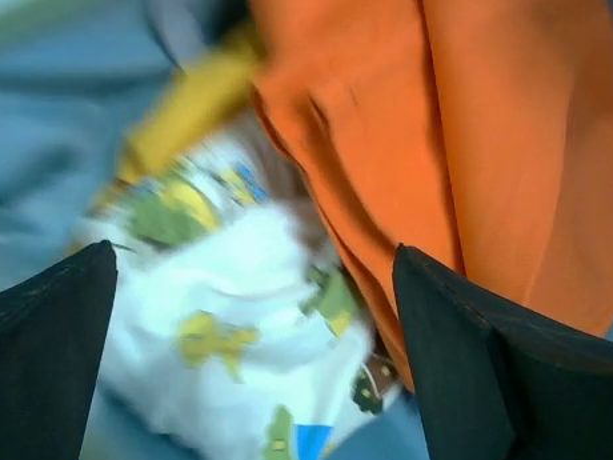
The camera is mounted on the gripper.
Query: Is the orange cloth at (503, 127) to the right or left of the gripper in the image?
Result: Right.
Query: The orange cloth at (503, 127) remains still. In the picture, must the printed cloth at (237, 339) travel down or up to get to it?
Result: Up.
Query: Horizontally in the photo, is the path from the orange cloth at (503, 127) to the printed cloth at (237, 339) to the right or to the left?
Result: Left.
